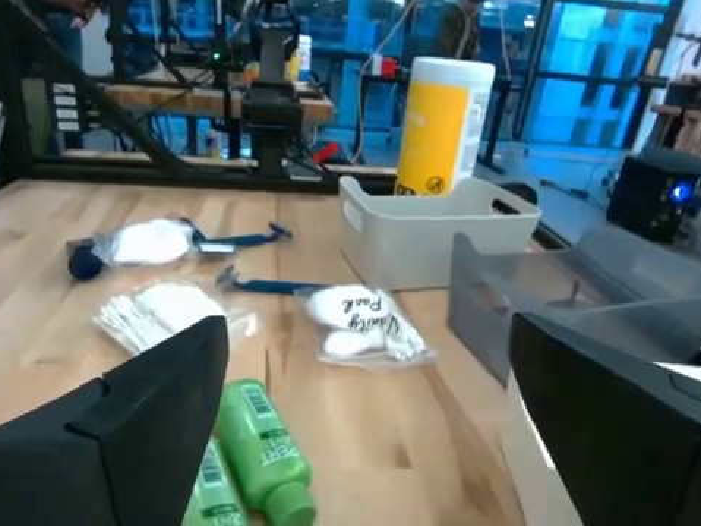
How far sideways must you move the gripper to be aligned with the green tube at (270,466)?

4.4 cm left or so.

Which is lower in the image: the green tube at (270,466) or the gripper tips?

The green tube at (270,466) is lower in the image.

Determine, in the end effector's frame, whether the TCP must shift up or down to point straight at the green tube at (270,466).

Move down.

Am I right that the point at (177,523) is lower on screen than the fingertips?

Yes.

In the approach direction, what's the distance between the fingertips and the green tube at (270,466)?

9.7 cm or so.

